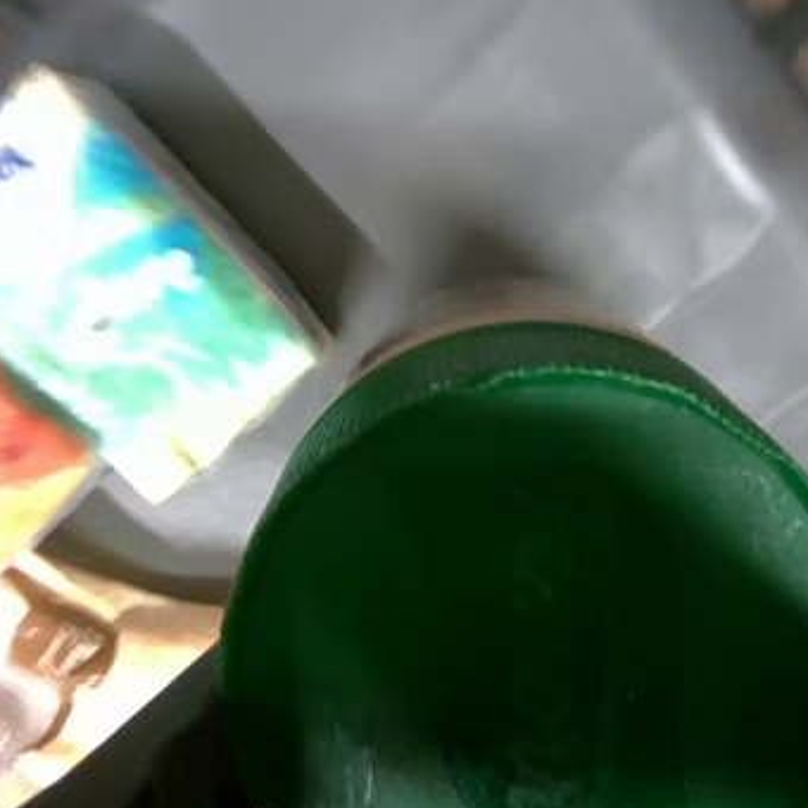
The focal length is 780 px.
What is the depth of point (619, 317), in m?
0.180
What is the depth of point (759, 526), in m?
0.075
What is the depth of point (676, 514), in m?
0.075
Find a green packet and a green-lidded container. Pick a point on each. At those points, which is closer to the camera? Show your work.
Green packet: pixel (70, 245), depth ~ 14.5 cm
Green-lidded container: pixel (545, 638), depth ~ 7.6 cm
Compare the depths: 7.6 < 14.5
Closer to the camera: green-lidded container
